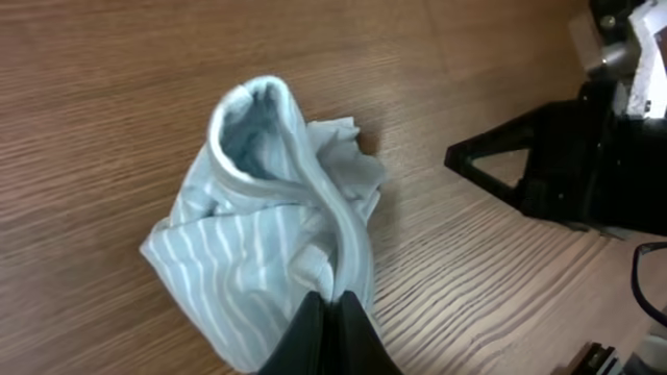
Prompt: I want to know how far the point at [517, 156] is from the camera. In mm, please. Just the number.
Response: 366

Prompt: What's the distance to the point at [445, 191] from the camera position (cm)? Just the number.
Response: 31.2

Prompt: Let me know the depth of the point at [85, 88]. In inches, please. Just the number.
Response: 7.6

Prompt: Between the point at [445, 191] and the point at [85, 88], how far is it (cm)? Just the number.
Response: 28.0

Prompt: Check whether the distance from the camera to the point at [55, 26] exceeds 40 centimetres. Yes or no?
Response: No.

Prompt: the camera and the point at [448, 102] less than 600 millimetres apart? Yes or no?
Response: Yes.

